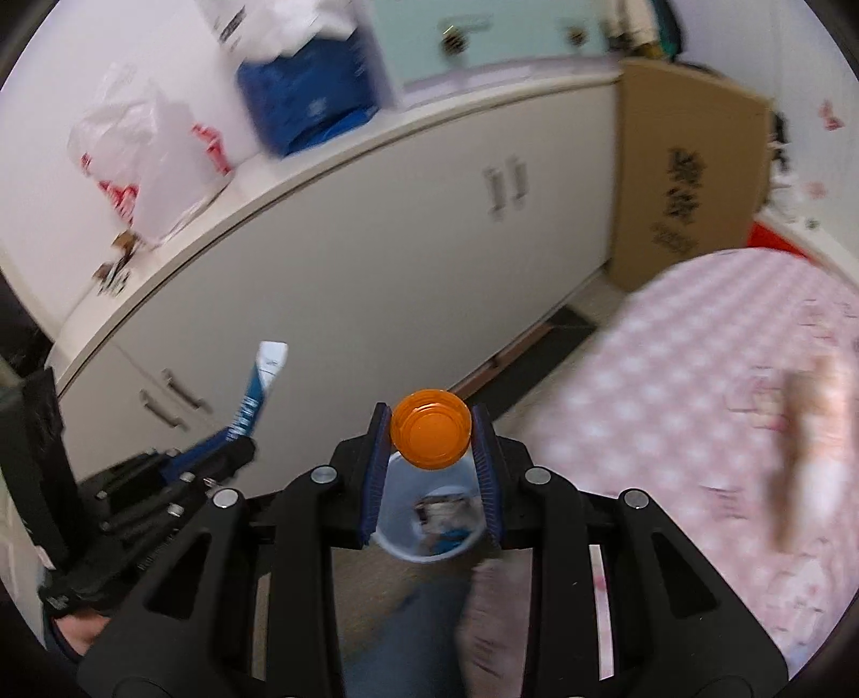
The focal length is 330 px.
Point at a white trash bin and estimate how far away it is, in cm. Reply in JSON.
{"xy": [430, 529], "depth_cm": 73.7}
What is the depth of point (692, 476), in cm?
12.8
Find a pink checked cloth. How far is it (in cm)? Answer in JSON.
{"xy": [698, 408], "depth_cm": 15.1}
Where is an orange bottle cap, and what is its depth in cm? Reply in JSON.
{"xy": [430, 435], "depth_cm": 11.5}
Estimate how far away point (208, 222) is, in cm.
39.9
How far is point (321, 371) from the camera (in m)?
0.630
